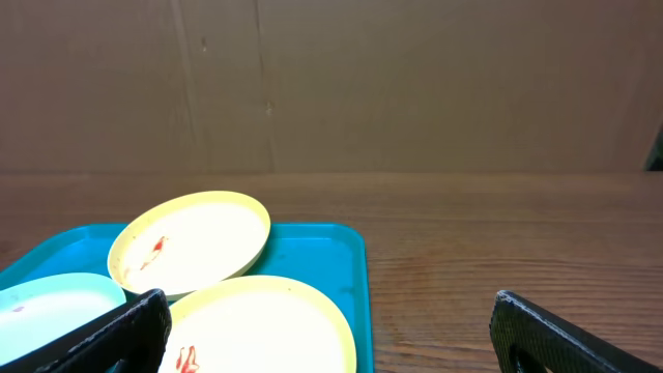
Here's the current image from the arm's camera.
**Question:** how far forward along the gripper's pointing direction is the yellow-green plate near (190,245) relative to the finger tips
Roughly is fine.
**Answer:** 28 cm

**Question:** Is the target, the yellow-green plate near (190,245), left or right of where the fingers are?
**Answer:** left

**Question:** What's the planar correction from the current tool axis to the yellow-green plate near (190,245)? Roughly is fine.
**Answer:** left 18 cm, down 17 cm

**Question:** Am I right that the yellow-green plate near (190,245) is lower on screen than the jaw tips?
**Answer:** no

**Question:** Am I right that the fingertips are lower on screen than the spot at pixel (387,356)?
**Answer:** no

